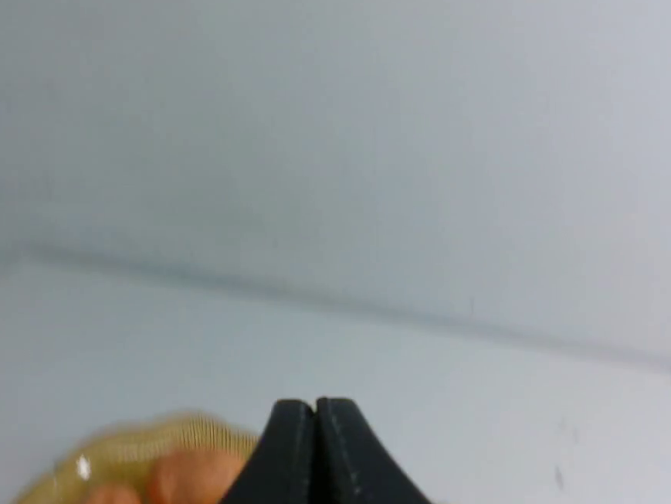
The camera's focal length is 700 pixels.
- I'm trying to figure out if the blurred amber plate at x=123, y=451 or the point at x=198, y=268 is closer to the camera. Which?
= blurred amber plate at x=123, y=451
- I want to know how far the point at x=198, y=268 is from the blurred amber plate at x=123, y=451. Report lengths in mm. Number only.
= 278
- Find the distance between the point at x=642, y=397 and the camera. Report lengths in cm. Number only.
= 66.4
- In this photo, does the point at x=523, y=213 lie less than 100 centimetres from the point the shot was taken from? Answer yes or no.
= Yes.
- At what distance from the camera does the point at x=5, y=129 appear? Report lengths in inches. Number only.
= 28.8
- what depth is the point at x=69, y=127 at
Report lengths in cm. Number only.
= 71.3
